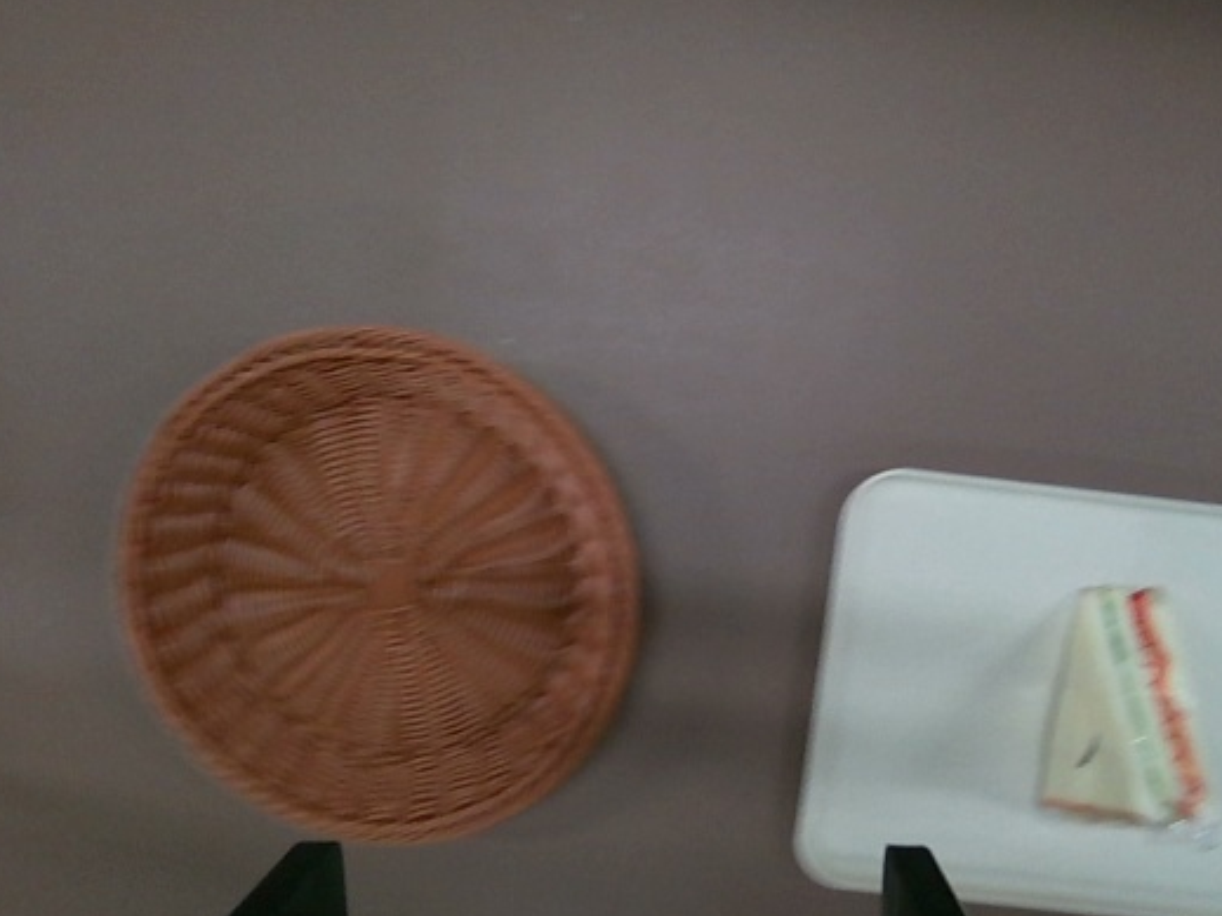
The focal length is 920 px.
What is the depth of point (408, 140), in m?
0.52
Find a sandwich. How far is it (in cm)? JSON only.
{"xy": [1128, 740], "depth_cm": 49.5}
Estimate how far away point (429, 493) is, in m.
0.54
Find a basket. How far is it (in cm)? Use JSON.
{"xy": [380, 587], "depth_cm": 55.0}
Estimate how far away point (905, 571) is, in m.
0.55
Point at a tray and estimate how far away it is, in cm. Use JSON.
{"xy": [942, 695], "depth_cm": 56.4}
